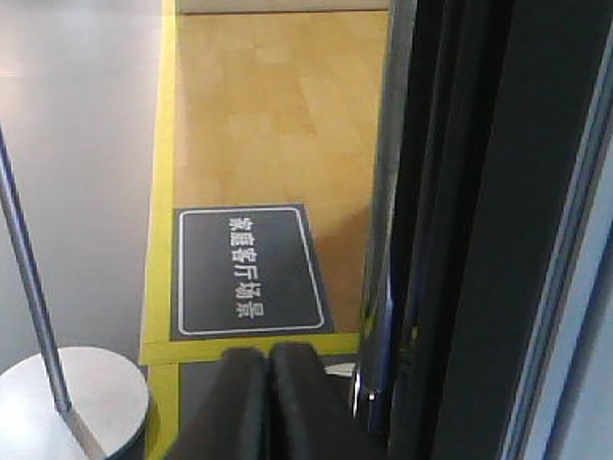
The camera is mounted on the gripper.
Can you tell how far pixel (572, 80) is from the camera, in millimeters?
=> approx. 279 mm
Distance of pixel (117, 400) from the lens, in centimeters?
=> approx. 129.6 cm
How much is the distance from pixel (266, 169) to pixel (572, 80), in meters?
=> approx. 1.752 m
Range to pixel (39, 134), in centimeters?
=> approx. 214.9 cm
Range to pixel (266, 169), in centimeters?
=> approx. 201.7 cm
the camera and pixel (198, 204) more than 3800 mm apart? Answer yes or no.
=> no
